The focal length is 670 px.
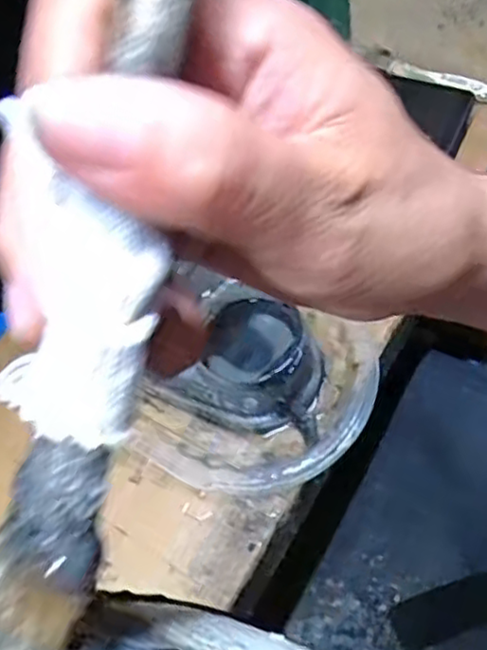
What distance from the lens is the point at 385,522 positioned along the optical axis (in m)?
0.53

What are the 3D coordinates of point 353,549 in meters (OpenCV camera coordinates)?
(0.087, 0.172, 0.531)

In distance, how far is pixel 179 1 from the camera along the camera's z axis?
10.7 cm

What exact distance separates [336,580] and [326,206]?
0.46m

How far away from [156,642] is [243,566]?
0.760ft

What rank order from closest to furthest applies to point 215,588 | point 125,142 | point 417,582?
point 125,142 < point 215,588 < point 417,582

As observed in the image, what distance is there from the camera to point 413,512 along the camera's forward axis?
0.53 meters

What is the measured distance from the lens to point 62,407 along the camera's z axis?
0.11 meters

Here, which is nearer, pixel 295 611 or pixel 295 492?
pixel 295 492

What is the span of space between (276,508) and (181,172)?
31.0 centimetres

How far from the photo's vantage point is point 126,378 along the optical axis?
115mm

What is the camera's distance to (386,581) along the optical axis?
20.18 inches

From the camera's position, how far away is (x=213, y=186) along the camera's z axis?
0.343 feet

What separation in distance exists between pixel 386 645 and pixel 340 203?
456mm

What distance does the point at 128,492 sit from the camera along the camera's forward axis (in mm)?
408

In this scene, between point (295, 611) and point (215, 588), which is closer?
point (215, 588)

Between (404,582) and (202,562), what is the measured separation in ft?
0.65

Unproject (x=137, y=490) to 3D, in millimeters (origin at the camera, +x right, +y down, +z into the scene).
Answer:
(-60, 94, 408)

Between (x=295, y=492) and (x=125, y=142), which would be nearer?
(x=125, y=142)

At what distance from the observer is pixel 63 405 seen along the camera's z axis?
0.369 ft

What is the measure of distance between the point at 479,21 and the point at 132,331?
505mm

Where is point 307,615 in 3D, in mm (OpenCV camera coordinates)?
(49, 212, 517)

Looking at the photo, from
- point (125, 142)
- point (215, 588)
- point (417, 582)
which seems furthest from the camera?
point (417, 582)
